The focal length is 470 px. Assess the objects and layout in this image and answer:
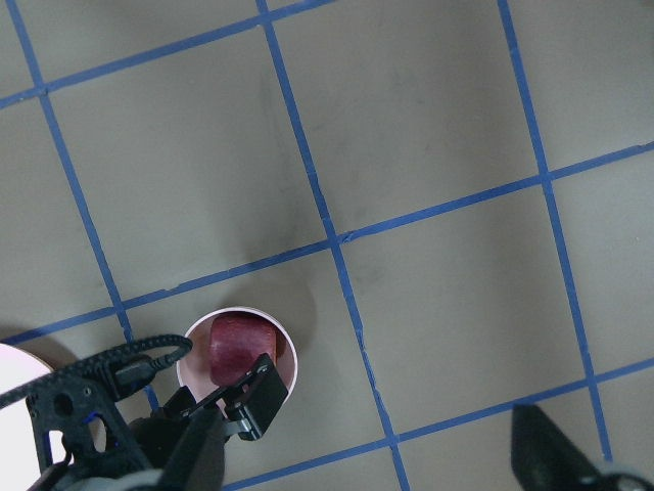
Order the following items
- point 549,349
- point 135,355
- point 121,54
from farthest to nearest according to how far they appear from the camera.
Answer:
point 549,349 > point 121,54 > point 135,355

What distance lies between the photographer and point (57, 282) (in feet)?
1.68

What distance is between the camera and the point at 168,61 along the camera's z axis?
48.6 cm

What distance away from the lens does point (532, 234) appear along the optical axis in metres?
0.51

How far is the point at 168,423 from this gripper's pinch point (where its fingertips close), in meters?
0.21

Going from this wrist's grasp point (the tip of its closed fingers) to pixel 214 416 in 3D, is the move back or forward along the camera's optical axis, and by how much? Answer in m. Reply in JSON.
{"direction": "back", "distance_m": 0.020}

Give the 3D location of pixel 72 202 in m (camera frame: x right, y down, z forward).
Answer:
(-0.272, -0.048, 0.503)

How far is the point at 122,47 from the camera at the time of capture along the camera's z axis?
484 millimetres

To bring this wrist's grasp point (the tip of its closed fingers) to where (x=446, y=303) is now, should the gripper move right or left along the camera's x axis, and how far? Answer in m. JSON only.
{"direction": "right", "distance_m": 0.117}

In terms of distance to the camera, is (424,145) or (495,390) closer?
(424,145)

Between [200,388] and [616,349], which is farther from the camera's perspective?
[616,349]

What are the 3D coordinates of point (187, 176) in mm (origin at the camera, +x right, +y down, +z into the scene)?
(-148, -75, 501)

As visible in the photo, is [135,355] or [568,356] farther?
[568,356]

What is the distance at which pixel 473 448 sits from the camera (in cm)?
54.1

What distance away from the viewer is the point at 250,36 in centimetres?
48.4

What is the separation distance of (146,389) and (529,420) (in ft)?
1.59

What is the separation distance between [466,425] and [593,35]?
0.44m

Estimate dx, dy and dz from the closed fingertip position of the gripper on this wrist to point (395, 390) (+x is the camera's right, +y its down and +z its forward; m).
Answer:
(0.064, 0.103, 0.372)

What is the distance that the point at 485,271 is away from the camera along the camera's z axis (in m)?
0.52

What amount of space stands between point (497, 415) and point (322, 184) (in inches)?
12.83

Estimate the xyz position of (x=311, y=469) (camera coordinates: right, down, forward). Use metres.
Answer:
(-0.020, 0.254, 0.543)

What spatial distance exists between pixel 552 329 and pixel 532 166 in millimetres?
182

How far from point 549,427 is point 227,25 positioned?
0.48 meters

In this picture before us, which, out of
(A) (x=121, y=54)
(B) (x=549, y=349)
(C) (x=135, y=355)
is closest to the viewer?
(C) (x=135, y=355)

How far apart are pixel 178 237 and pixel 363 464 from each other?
329mm

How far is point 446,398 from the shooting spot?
53.4cm

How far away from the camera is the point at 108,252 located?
51.0 centimetres
